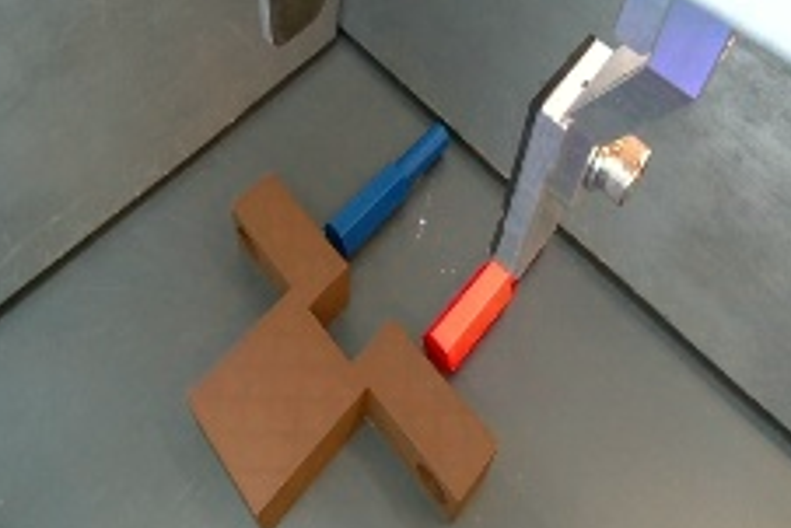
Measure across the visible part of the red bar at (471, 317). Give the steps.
Physical size ≈ 2.4 cm
Opposite edges: (453, 303), (489, 331)
Size in the image = √((489 - 453)² + (331 - 303)²) = 46 px
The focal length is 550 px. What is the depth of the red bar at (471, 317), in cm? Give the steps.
Depth = focal length × physical size / size in the image = 550 × 2.4 / 46 = 28.7 cm
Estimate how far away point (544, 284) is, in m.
0.338
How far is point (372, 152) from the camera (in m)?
0.387
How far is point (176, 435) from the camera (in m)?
0.294
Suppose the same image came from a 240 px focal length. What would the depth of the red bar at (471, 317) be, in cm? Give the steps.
Depth = focal length × physical size / size in the image = 240 × 2.4 / 46 = 12.5 cm
